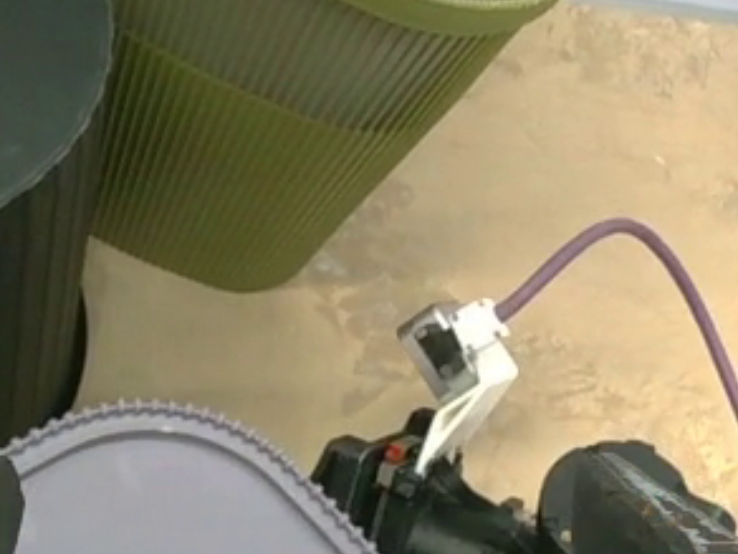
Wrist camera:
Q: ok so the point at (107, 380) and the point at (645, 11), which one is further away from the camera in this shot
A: the point at (645, 11)
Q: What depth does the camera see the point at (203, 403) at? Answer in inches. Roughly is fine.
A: Roughly 24 inches.
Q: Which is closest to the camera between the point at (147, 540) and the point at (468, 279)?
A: Looks like the point at (147, 540).
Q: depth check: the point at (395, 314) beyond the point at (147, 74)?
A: Yes
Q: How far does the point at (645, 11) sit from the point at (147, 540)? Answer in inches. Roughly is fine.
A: Approximately 29 inches.
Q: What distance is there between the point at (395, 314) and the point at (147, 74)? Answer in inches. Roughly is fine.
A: Just about 11 inches.
